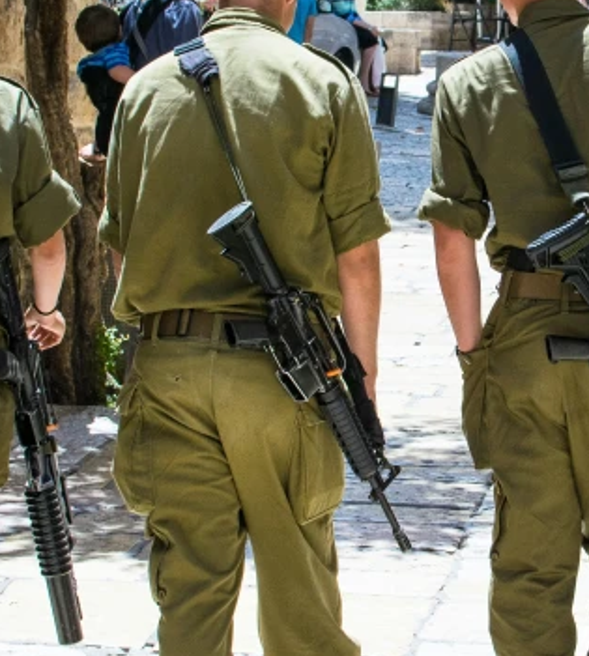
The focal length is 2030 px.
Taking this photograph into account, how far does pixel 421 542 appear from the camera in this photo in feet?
20.8

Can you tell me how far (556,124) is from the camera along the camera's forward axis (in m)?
3.83

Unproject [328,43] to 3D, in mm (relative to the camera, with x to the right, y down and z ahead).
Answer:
(268, -2281, 16386)

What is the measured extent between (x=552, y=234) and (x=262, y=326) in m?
0.56

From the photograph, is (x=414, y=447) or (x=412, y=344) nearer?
(x=414, y=447)

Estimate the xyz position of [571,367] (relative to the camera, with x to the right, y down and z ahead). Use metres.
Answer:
(0.52, 0.07, 3.87)

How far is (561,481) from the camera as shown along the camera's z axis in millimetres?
3932

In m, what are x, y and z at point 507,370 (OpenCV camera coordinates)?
(0.41, 0.08, 3.94)

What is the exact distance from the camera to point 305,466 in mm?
3770

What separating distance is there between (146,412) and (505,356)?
708 mm

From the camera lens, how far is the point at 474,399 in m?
4.03

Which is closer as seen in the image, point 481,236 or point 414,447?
point 481,236

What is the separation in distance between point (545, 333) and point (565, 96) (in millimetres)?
450

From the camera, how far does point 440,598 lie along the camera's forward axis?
18.8 ft

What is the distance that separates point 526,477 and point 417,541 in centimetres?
244

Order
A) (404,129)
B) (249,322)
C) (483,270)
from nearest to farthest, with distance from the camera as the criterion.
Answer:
(249,322), (483,270), (404,129)

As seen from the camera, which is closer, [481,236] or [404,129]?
[481,236]

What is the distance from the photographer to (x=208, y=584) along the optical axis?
12.4 ft

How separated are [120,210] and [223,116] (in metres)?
0.29

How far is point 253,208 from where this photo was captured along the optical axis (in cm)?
366

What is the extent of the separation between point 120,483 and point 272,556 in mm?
323

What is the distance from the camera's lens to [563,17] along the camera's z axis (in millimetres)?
3964

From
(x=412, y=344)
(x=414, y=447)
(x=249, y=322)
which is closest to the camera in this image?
(x=249, y=322)
